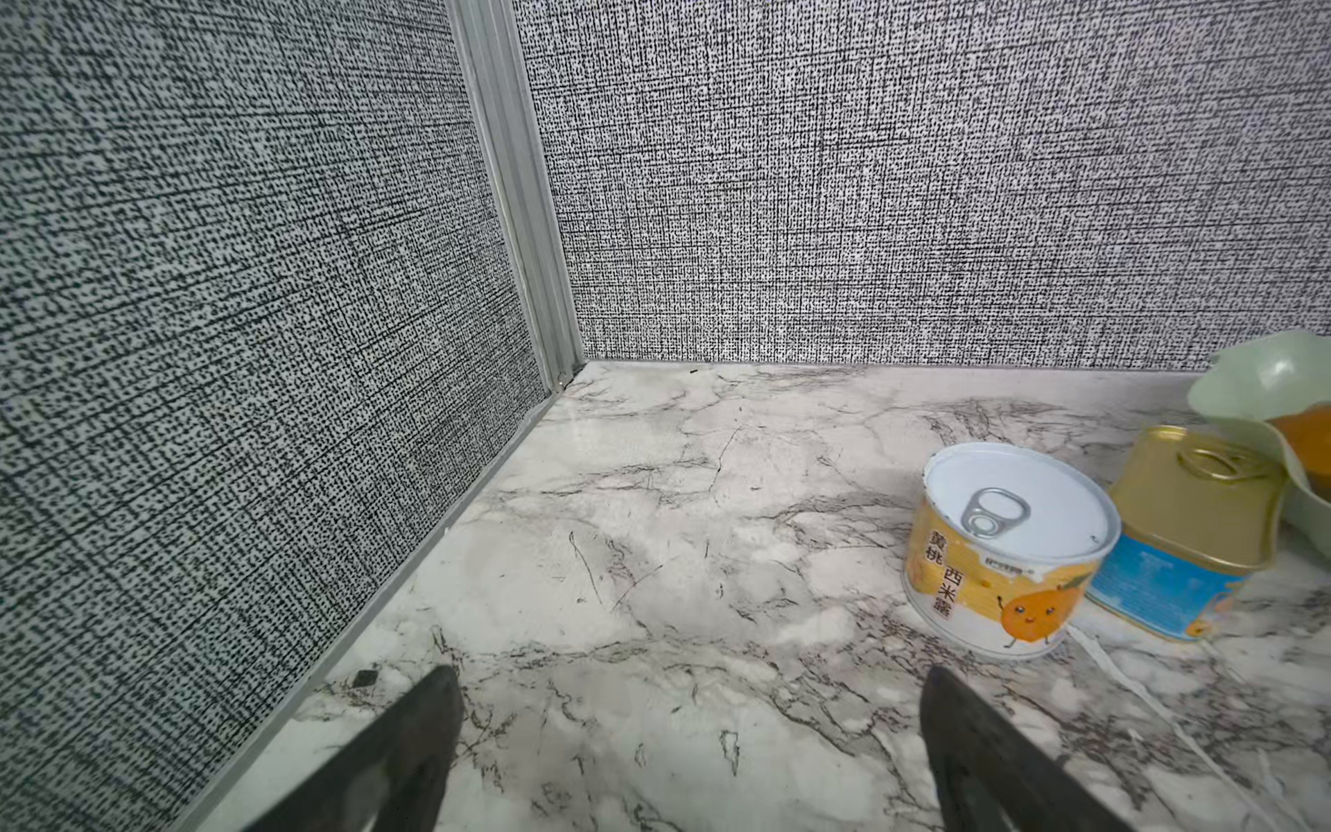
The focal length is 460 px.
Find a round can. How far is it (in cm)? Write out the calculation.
Pixel: (1014, 535)
Edge pixels: (947, 636), (1047, 456)
Size in pixels = √((1047 - 947)² + (636 - 456)²) = 206 px
True size ≈ 9.3 cm
Distance from the camera = focal length · true size / size in pixels = 460 · 9.3 / 206 = 20.8 cm
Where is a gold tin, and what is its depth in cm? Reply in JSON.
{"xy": [1194, 492], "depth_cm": 21.1}
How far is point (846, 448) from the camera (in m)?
0.326
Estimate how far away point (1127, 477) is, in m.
0.225
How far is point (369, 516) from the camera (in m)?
0.343
